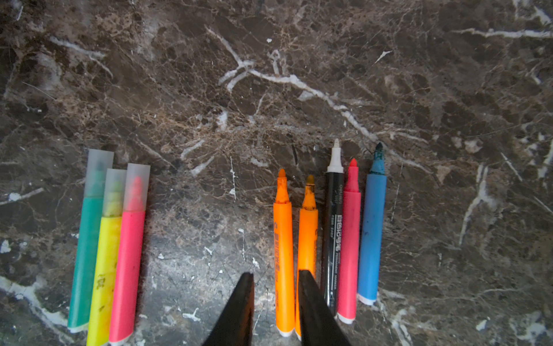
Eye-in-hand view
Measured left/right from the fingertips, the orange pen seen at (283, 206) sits 0.5 cm right.
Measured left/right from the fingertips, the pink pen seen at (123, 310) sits 11.9 cm left.
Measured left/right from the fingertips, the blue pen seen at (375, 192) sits 7.9 cm right.
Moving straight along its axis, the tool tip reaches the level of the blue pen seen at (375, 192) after 7.1 cm.
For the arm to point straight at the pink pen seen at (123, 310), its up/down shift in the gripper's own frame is 6.9 cm down.
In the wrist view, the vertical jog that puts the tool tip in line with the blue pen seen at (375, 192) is 0.4 cm up.
